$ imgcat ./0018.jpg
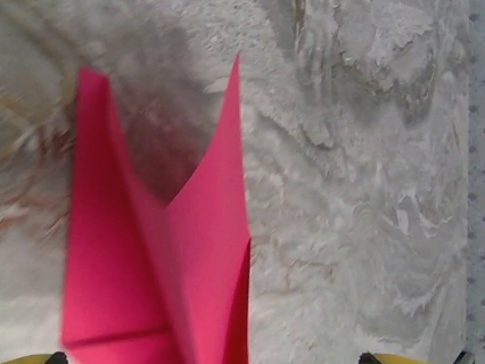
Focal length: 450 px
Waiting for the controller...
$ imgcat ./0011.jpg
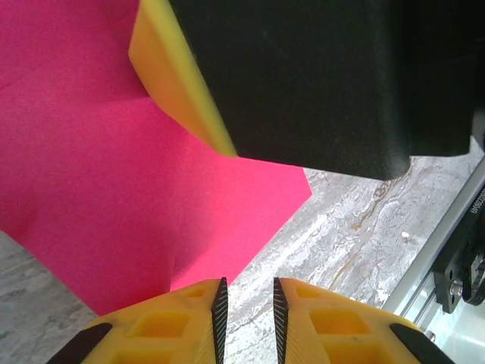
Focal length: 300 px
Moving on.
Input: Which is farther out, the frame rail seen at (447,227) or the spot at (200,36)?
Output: frame rail seen at (447,227)
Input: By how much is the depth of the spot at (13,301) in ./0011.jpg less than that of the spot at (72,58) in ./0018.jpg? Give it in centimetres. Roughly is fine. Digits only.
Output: 7
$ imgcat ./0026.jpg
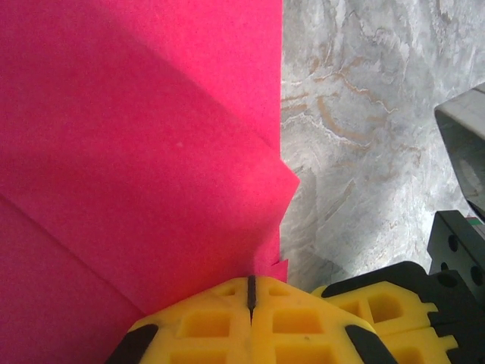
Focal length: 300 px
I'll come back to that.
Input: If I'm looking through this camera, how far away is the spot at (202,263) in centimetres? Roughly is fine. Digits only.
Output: 7
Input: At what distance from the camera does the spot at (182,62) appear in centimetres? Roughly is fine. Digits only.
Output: 6
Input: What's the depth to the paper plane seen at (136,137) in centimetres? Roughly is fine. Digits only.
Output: 5
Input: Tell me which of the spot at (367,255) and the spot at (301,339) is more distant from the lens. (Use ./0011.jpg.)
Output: spot at (367,255)
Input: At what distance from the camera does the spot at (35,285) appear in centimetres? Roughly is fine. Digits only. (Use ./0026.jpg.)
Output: 5
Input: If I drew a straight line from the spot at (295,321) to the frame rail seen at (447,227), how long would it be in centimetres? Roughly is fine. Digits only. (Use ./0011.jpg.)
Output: 26
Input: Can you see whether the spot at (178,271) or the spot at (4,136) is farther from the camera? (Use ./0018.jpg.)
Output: spot at (178,271)
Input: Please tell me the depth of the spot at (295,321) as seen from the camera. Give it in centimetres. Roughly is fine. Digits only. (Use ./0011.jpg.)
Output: 6
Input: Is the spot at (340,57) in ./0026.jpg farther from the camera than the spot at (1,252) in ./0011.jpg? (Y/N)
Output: Y
